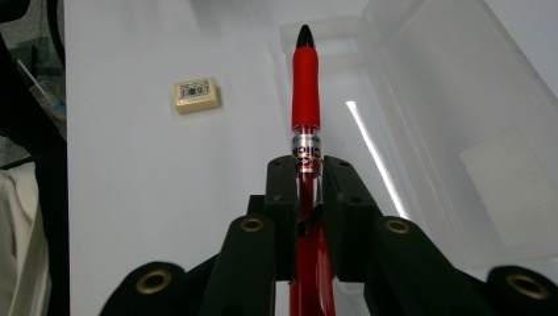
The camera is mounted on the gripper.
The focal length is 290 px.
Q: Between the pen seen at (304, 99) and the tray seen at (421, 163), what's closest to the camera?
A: The pen
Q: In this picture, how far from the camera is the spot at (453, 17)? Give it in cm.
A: 17.2 cm
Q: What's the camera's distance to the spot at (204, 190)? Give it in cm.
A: 20.2 cm
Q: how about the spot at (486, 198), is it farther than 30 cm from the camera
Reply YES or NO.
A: NO
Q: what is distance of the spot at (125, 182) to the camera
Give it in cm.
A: 20.5 cm
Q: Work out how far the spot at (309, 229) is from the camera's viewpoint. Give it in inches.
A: 3.3 in
